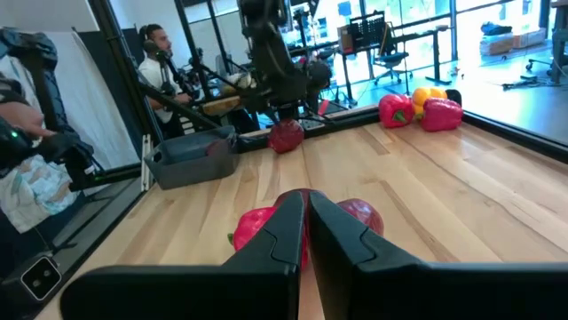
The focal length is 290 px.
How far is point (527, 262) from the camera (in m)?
0.272
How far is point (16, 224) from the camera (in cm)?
174.4
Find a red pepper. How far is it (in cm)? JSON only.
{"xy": [395, 103], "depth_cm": 66.9}
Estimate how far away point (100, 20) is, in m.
0.618
